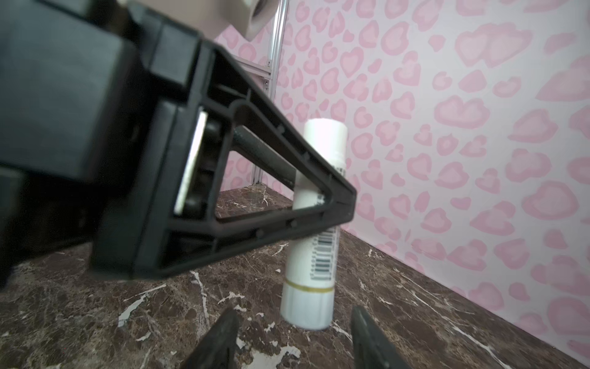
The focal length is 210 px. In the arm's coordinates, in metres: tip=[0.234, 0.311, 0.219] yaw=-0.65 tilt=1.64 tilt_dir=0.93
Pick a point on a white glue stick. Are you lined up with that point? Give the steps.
White glue stick: at (315, 255)
Where the gripper would land if lowered straight down: (291, 303)
Offset right in the image ≈ 0.007 m
Offset up in the image ≈ 0.005 m
Image right, in the arm's axes = (cos(yaw), sin(yaw)) = (cos(-0.65), sin(-0.65)) = (0.796, -0.605)
Image up, in the arm's axes = (-sin(yaw), cos(yaw)) = (0.605, 0.796)
Move = offset right × image right + offset up × image up = 0.007 × (0.796, -0.605) + 0.005 × (0.605, 0.796) = (0.009, 0.000) m
New position = tip + move = (0.234, 0.311) + (0.009, 0.000) = (0.243, 0.311) m
Distance to move = √(0.009² + 0.000²) = 0.009 m
Lined up (within 0.02 m)? 0.009 < 0.02, so yes
